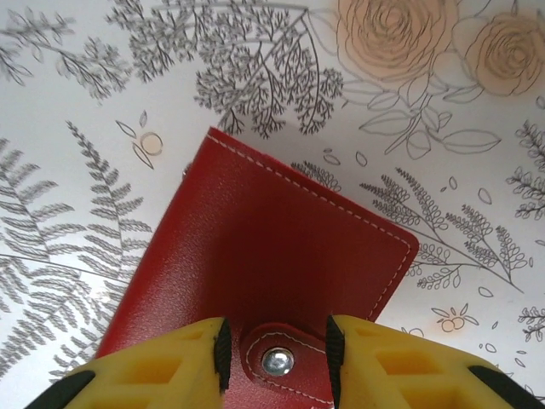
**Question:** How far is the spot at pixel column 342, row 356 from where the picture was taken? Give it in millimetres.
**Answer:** Looks like 76 millimetres.

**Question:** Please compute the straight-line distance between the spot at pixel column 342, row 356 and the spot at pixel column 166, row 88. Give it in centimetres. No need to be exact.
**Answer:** Approximately 10 centimetres.

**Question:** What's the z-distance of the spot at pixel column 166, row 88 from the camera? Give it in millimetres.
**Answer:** Maybe 110 millimetres.

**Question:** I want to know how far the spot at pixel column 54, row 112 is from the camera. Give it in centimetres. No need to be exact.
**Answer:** About 11 centimetres.

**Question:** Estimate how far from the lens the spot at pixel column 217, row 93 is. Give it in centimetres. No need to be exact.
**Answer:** The spot at pixel column 217, row 93 sits about 11 centimetres away.

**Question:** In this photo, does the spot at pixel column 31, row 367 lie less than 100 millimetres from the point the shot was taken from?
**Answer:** No

